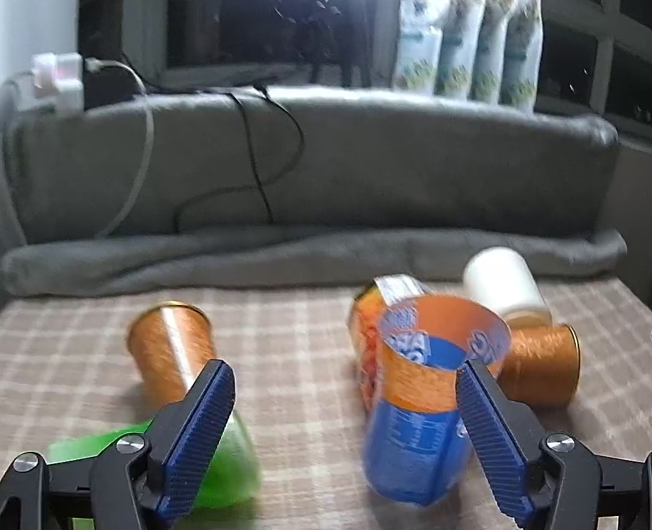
- Need depth of the white cup from the camera. In mm, please. Digits only. Write absent for anything that's not in the picture.
= 317
- What's the camera depth reading for the point at [137, 424] in mm? Digits only.
= 250
- Measured from the camera, is the point at [261, 18] farther than the point at [440, 153]? (Y/N)
= Y
